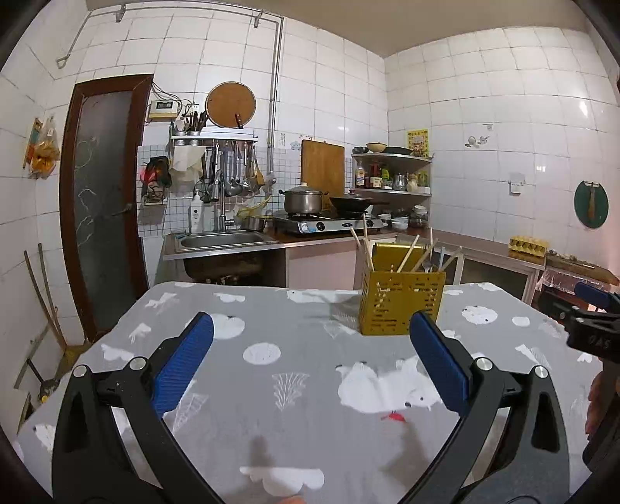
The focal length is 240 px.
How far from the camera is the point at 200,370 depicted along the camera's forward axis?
299 millimetres

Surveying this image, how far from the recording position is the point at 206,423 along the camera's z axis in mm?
206

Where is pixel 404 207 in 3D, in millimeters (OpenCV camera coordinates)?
(947, -393, 2248)

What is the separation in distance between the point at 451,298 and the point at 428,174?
1.807 m

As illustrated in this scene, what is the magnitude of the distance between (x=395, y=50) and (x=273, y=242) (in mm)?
2560

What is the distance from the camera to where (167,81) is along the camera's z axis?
1.133 meters

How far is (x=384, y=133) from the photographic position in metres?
2.296

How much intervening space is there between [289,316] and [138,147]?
1.486m

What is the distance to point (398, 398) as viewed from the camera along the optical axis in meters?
0.263

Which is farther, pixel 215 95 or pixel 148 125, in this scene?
pixel 215 95

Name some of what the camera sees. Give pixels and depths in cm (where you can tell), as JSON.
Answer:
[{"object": "sink", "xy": [220, 240]}, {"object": "dark door", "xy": [101, 216]}, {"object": "pot", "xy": [302, 199], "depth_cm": 146.8}, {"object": "yellow perforated utensil holder", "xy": [401, 302], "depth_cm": 41.4}, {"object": "corner shelf", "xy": [391, 170], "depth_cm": 214.8}, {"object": "grey patterned tablecloth", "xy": [294, 349], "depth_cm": 38.4}]

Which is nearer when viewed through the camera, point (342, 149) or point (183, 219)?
point (183, 219)

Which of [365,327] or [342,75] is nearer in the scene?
[365,327]

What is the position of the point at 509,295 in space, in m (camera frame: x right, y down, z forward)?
(0.637, 0.154, 0.556)

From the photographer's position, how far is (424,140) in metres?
1.973

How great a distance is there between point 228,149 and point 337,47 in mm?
1615

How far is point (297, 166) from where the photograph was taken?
182.5 cm

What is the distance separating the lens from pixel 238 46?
1.317 m
